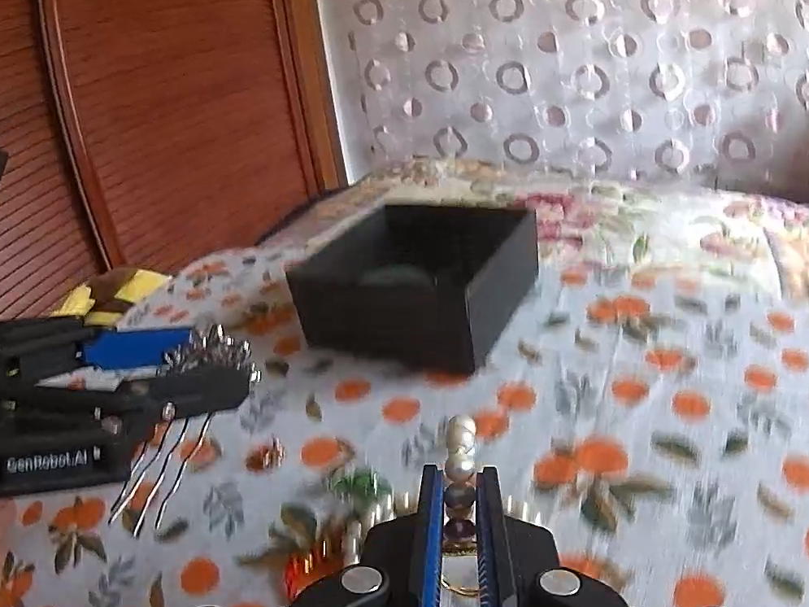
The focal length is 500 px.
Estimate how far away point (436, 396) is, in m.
0.278
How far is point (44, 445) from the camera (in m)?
0.104
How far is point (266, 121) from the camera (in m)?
1.169
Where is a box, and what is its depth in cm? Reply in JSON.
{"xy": [419, 315], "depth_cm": 27.4}
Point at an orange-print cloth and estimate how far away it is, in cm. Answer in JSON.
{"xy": [744, 451], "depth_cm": 21.6}
